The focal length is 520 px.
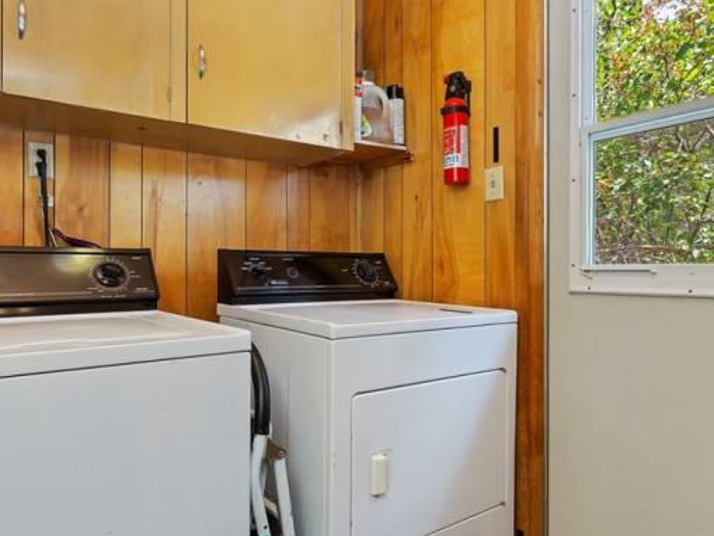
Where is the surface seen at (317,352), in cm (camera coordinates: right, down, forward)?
(-10, 21, 126)

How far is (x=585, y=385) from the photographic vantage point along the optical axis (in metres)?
1.63

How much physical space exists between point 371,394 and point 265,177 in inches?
41.8

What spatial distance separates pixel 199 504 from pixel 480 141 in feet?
4.69

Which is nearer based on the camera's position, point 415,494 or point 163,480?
point 163,480

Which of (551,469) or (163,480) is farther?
(551,469)

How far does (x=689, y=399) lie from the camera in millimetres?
1435

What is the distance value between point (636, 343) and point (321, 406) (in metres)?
0.91

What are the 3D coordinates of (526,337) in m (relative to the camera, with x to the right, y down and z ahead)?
(0.53, 0.22, 1.70)

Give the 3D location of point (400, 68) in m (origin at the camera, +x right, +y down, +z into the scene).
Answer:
(0.17, -0.82, 2.15)

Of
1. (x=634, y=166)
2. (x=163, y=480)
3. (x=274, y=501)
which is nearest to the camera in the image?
(x=163, y=480)

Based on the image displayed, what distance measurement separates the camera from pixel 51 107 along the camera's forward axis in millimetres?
1302

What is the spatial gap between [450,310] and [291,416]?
2.03ft

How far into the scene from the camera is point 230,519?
40.9 inches

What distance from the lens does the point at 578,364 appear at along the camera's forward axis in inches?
64.6

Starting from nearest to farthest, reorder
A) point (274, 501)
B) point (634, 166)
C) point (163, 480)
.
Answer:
1. point (163, 480)
2. point (274, 501)
3. point (634, 166)

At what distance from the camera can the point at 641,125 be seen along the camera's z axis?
5.08 ft

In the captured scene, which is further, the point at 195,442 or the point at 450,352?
the point at 450,352

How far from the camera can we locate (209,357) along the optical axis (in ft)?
3.27

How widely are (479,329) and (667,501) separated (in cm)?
65

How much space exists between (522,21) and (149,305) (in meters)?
1.45

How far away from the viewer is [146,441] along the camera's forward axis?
2.98 ft

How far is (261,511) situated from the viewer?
1.22 metres
